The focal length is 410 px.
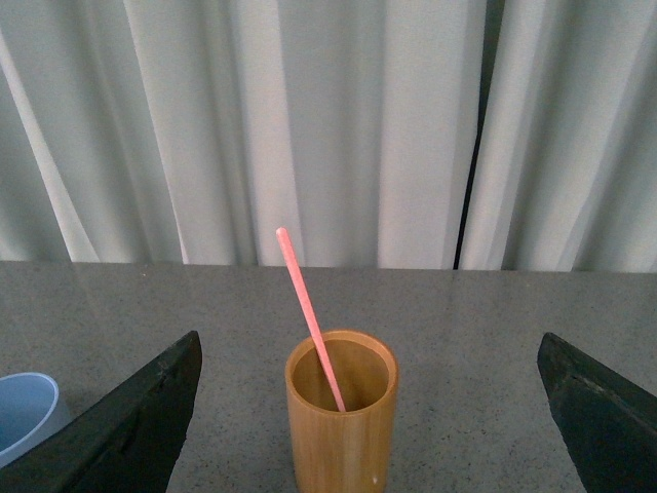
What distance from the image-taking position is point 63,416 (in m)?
0.301

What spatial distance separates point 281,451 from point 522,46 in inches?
19.87

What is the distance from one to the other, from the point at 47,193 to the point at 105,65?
22.6cm

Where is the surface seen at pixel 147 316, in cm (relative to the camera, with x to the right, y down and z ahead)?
(-24.8, 8.8, 55.5)

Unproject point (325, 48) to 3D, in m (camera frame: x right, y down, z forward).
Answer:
(-0.004, -0.247, 0.494)

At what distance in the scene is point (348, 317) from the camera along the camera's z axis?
1.785 feet

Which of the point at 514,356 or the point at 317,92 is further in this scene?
the point at 317,92

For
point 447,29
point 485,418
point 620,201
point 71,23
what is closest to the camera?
point 485,418

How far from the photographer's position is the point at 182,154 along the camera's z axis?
1.848 feet

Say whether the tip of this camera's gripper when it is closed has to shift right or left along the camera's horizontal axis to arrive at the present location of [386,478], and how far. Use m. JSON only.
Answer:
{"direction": "right", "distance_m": 0.041}

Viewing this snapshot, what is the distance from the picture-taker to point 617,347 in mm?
487

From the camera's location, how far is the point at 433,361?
1.550 feet

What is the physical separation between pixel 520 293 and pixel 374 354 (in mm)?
368

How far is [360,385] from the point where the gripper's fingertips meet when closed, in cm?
25.4

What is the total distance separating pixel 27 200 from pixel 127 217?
0.543 feet

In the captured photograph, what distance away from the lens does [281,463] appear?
0.364 meters

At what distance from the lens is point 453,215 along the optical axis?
604mm

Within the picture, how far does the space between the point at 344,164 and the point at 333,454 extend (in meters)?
0.404

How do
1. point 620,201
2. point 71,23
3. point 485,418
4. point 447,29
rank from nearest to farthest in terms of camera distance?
point 485,418, point 447,29, point 71,23, point 620,201

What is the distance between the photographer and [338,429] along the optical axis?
0.263 meters

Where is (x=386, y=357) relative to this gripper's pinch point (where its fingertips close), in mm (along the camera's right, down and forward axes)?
(34, 55, 200)

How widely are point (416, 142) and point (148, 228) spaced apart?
468 millimetres

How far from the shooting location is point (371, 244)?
0.660 m

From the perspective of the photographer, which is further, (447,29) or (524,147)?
(524,147)

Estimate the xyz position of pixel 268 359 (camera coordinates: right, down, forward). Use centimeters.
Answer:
(-7.1, 12.6, 47.8)

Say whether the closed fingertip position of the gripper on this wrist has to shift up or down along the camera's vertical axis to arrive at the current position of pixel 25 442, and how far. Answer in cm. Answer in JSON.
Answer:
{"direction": "down", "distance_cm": 10.3}
